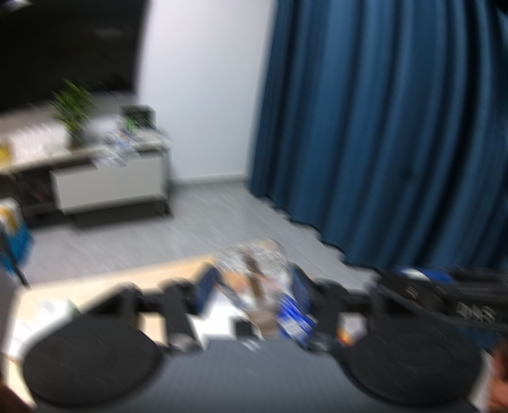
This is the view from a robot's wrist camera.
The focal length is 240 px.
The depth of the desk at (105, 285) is 37.7 centimeters.
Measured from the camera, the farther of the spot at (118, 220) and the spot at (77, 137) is the spot at (118, 220).
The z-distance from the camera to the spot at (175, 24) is 110.8 centimeters.
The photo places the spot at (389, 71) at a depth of 80.8 centimeters.
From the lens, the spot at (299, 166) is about 140.1 centimeters away.
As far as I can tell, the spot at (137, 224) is 127.2 centimeters from the camera.
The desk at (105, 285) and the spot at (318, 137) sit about 123.9 centimeters from each other.
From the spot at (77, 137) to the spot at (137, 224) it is 63.1 centimeters.
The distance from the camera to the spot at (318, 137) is 125.4 centimeters.
